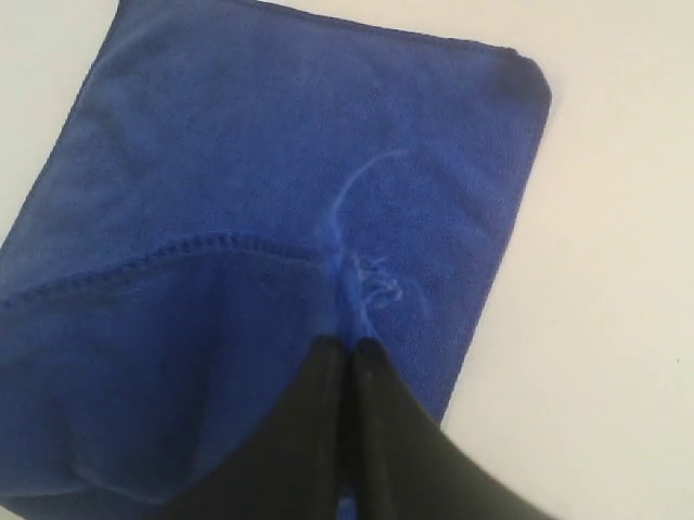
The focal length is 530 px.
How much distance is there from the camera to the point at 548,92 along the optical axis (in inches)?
11.49

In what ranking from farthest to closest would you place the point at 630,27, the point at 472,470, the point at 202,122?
the point at 202,122, the point at 630,27, the point at 472,470

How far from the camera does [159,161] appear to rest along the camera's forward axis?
0.34 meters

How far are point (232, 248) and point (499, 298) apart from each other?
150 mm

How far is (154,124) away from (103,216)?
6.7 cm

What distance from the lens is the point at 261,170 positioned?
320mm

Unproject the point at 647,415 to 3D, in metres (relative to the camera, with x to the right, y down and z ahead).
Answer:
(0.138, 0.081, 0.246)

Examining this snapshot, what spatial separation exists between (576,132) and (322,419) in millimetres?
251

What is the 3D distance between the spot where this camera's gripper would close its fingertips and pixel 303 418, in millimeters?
38

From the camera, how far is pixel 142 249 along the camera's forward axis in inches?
12.74

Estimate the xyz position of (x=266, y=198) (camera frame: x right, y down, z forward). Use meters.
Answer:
(-0.047, -0.023, 0.314)

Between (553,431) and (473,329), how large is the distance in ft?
0.19

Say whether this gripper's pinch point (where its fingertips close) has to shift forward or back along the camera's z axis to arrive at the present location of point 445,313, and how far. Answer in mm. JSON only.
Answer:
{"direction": "forward", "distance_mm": 155}

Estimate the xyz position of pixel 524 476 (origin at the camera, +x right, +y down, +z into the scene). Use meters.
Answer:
(0.083, 0.111, 0.251)

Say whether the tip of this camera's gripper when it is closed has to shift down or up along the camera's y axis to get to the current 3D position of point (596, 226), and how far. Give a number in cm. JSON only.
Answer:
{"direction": "up", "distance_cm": 3.8}

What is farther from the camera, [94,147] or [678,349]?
[94,147]

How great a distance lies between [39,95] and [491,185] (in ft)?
1.02

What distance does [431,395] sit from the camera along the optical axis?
267 millimetres

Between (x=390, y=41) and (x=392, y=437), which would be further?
(x=390, y=41)

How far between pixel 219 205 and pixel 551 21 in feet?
0.71

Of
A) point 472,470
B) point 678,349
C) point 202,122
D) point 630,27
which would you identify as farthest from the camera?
point 202,122

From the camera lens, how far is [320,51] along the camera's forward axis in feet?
1.08

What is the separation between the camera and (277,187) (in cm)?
31.4

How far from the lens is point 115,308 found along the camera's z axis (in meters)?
0.31

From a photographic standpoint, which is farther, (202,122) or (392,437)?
(202,122)

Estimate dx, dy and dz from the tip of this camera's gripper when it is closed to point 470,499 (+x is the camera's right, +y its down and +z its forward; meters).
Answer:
(0.015, -0.001, -0.058)

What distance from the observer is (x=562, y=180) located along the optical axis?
10.99 inches
